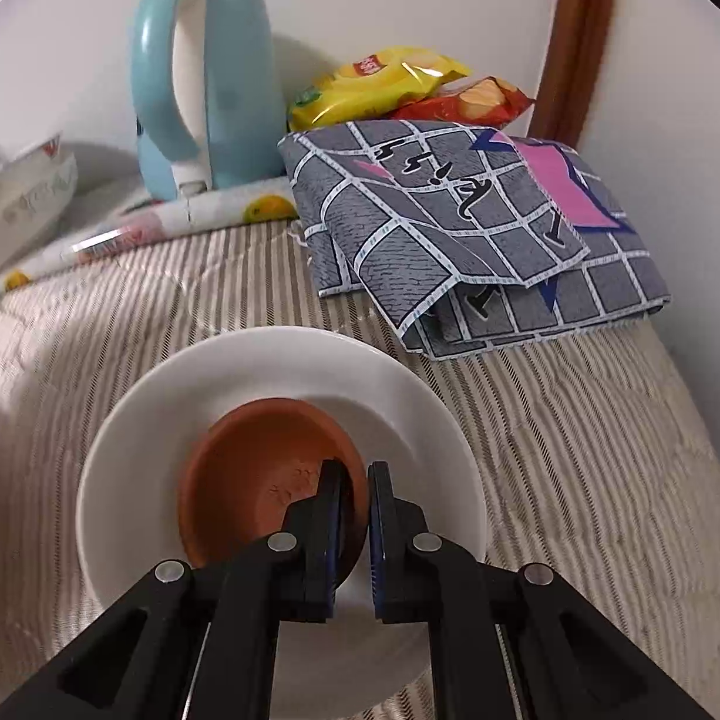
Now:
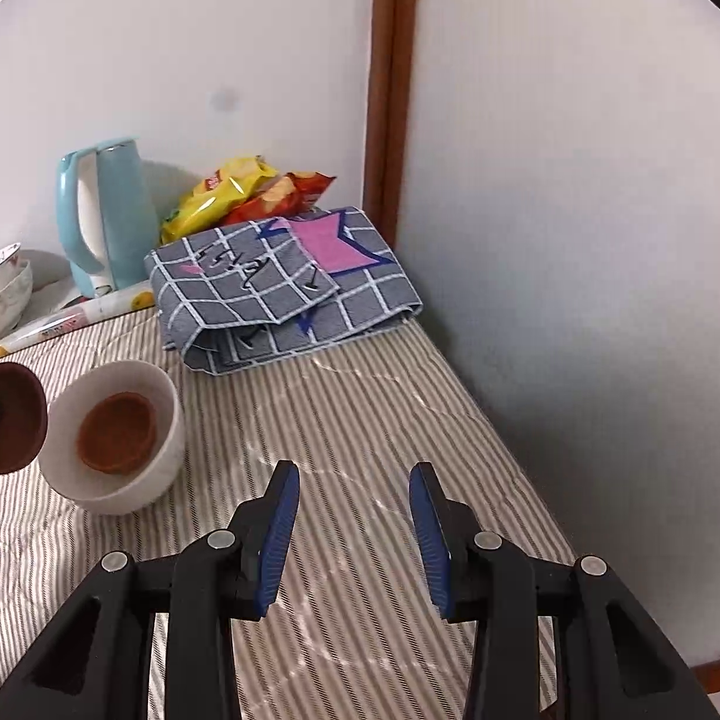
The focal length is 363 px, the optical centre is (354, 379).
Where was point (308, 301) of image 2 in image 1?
[558, 261]
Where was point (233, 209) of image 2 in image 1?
[404, 105]
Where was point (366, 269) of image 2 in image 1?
[610, 233]
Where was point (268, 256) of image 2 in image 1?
[488, 178]
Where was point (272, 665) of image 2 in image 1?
out of view
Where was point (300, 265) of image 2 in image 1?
[536, 203]
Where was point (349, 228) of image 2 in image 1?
[578, 170]
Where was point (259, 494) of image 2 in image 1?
hidden
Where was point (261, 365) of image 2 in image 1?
[499, 350]
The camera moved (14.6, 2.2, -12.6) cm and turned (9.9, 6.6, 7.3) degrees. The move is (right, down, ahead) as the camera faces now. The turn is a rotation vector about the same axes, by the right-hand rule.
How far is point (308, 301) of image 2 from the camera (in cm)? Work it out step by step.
In image 1: (558, 261)
Lens distortion: too large to triangulate
Estimated depth: about 35.2 cm
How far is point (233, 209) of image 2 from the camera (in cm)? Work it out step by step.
In image 1: (404, 105)
Lens distortion: too large to triangulate
Estimated depth: about 42.7 cm
